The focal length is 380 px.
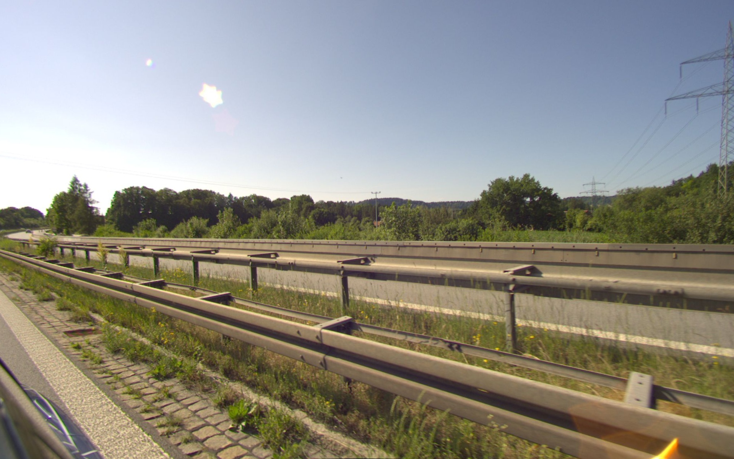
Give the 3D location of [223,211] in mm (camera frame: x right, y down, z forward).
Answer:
(-12952, -1496, 35891)

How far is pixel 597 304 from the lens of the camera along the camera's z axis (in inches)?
124

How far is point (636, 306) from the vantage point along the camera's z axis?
2.98 m

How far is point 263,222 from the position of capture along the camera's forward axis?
30.4m

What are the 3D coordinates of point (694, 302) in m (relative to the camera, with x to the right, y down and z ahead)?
(2.40, 0.52, 2.75)

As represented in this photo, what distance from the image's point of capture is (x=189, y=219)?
4726cm

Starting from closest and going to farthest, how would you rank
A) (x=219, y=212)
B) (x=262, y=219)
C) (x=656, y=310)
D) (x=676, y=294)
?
(x=676, y=294) → (x=656, y=310) → (x=262, y=219) → (x=219, y=212)

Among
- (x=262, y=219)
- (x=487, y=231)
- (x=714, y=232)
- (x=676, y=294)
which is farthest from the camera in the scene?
(x=262, y=219)

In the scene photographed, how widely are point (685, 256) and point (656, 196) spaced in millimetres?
87882

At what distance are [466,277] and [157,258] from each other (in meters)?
8.40

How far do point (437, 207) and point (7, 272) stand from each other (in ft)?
61.8

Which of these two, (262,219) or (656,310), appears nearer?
(656,310)

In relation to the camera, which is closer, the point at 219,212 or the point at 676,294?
the point at 676,294

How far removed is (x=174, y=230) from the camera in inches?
1671

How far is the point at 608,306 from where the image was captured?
10.0ft

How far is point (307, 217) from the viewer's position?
32506mm

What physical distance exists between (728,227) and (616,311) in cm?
1438

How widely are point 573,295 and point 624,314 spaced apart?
0.37 metres

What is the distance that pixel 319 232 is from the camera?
26.3 m

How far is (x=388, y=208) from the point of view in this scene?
21173 millimetres

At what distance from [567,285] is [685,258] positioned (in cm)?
771

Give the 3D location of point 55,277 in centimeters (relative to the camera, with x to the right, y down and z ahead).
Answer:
(-720, 112, 898)

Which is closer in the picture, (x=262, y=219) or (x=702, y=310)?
(x=702, y=310)
